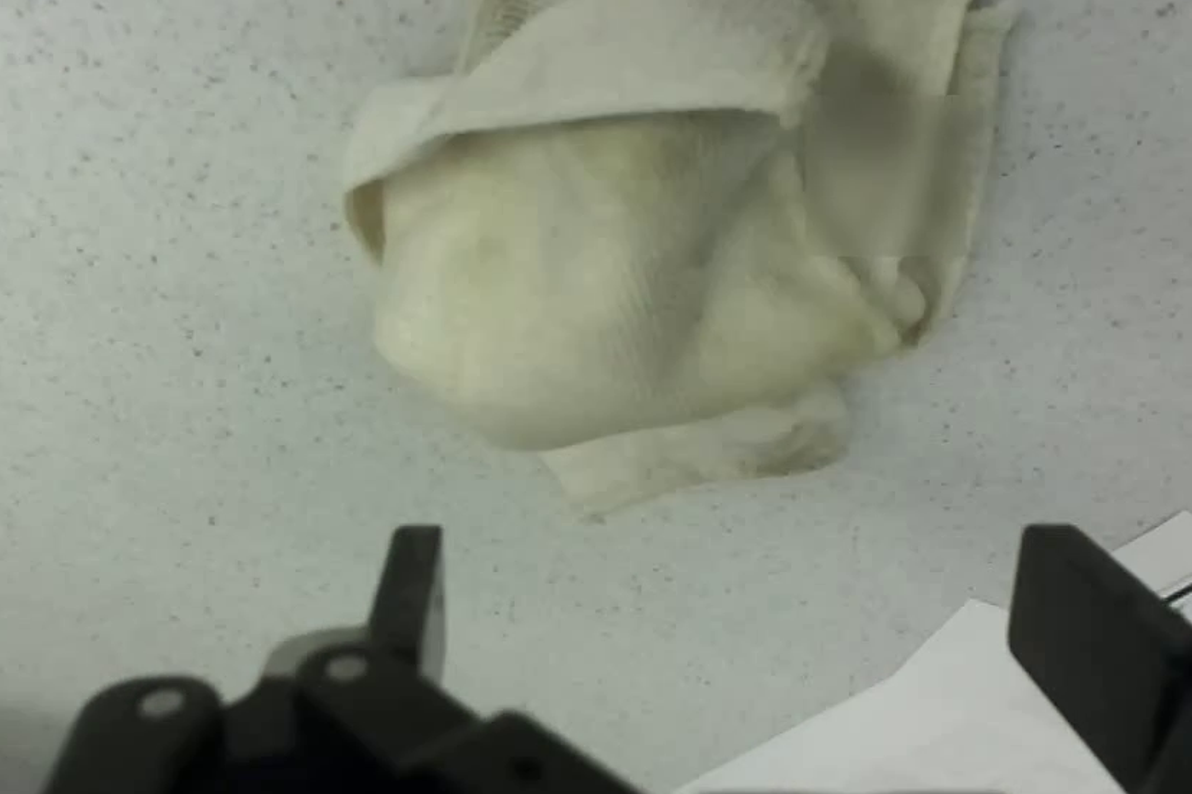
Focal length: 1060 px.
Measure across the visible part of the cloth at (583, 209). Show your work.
Physical size ≈ 15.7 cm
Edge pixels: (345, 209), (976, 209)
Apparent size = 976 - 345 = 631 px
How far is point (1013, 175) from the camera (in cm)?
27.0
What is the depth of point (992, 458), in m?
0.34
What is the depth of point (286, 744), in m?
0.11
